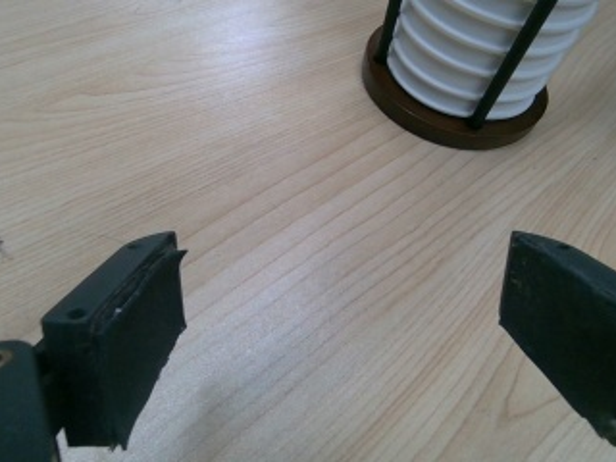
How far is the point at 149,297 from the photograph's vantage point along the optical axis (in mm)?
80

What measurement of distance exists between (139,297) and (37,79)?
0.645ft

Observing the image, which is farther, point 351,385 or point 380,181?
point 380,181

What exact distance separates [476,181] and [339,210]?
75 mm

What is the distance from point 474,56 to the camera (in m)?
0.19

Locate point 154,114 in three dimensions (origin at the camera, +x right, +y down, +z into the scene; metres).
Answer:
(-0.077, -0.059, 0.209)

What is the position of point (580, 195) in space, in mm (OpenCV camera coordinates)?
(140, -18, 217)

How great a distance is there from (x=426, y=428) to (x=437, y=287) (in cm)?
5.6

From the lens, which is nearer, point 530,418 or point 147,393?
point 147,393

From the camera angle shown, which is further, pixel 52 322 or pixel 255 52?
pixel 255 52

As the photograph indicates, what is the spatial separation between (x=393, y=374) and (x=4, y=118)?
0.21m

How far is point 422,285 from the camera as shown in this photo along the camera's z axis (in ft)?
0.58

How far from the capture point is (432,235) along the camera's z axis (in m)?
0.19

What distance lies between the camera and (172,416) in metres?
0.14

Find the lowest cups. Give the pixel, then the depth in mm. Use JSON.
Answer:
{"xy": [478, 47], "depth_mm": 186}

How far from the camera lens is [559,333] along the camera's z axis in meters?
0.08

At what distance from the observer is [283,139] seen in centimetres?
21.1

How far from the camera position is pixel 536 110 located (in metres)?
0.23
